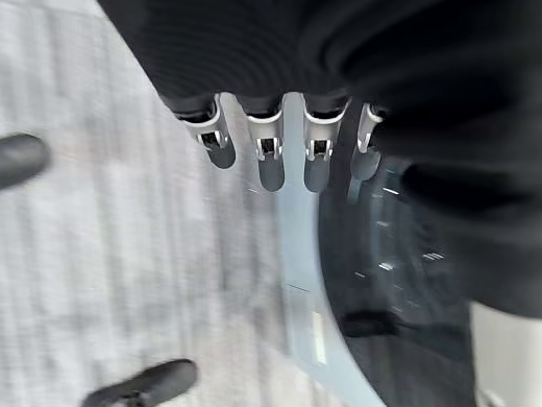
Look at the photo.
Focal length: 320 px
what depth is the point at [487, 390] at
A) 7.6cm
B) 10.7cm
A
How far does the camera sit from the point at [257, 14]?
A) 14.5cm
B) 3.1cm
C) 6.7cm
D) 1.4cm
C
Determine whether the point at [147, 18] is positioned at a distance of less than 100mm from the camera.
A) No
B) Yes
B
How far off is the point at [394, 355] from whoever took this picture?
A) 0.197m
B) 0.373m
B
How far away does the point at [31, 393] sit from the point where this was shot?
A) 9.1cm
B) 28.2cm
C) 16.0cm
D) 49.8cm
D
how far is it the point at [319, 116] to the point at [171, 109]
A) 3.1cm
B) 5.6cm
B
